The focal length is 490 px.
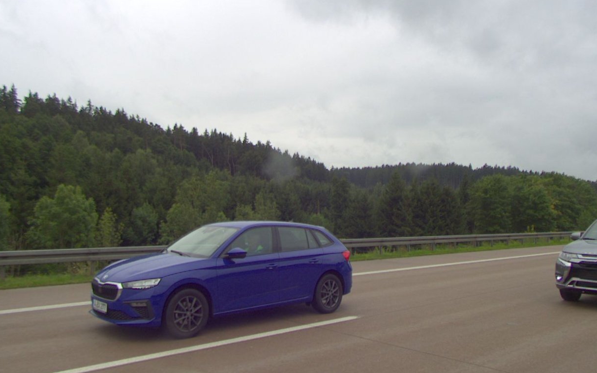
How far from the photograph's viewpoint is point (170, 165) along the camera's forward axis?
53717 millimetres

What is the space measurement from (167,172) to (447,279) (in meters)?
45.3

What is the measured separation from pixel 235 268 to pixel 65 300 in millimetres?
3984

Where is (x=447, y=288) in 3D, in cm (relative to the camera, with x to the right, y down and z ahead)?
(314, 209, 1043)

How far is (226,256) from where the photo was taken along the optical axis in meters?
6.67

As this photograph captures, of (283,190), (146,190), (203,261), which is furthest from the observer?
(283,190)

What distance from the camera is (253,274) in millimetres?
6798

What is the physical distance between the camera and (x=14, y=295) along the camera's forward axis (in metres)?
8.94

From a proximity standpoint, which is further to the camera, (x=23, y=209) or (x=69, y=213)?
(x=23, y=209)

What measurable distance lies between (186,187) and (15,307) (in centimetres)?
3319

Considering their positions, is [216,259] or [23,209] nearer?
[216,259]

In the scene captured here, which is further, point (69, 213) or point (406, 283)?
point (69, 213)

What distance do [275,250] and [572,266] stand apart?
554 centimetres

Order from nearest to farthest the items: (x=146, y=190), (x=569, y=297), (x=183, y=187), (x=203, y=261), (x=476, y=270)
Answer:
(x=203, y=261) < (x=569, y=297) < (x=476, y=270) < (x=183, y=187) < (x=146, y=190)

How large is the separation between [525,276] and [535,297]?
377 centimetres

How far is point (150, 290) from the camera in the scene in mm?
6596

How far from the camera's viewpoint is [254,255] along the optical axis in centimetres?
692

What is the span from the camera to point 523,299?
917 centimetres

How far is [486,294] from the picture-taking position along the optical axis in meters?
9.79

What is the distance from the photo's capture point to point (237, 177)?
2667 inches

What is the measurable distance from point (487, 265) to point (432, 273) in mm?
3587

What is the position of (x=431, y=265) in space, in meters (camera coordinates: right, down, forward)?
(4.22, 2.44, 15.74)

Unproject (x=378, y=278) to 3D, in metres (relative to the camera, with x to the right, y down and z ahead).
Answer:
(1.96, 2.20, 12.09)
